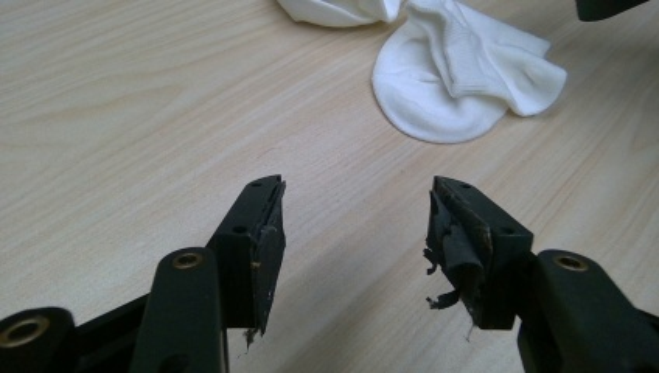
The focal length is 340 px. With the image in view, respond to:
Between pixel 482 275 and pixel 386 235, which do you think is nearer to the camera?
pixel 482 275

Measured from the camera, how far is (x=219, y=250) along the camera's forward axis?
0.07m

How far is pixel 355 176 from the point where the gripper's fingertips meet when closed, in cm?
3.9

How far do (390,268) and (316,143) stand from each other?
66mm

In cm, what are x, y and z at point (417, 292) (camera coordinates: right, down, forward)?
(3.3, 4.0, 12.6)

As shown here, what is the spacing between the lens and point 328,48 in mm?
196

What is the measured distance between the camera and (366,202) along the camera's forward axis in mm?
144

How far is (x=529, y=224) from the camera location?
0.479ft

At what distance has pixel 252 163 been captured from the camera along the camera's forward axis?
149 millimetres

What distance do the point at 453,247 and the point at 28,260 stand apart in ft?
0.47

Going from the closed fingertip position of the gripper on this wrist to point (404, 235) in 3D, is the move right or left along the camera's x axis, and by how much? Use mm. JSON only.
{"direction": "right", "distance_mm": 21}

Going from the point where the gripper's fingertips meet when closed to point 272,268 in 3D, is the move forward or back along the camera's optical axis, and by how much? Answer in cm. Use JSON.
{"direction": "back", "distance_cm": 2.9}

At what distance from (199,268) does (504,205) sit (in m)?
0.13

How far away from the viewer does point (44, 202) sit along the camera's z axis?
130 mm

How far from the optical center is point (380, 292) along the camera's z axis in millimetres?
125

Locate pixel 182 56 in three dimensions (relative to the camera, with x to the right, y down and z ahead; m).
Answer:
(-0.079, -0.070, 0.181)

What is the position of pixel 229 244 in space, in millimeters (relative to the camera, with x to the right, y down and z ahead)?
(-21, 12, 70)

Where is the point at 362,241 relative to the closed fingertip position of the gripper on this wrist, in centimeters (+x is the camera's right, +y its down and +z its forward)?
(0.4, 1.4, 2.1)

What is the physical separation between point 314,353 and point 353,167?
0.08 metres

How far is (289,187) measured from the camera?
0.14m

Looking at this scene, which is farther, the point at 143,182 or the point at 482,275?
the point at 143,182

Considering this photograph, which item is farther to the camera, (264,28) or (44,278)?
(264,28)

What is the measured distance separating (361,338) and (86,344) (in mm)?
82

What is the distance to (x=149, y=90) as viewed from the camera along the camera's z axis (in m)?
0.17

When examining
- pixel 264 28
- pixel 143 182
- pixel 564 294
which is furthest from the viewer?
pixel 264 28

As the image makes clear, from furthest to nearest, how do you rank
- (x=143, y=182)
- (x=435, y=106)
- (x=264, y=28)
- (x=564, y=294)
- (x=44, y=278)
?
1. (x=264, y=28)
2. (x=435, y=106)
3. (x=143, y=182)
4. (x=44, y=278)
5. (x=564, y=294)

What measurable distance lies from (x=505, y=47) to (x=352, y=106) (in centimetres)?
9.4
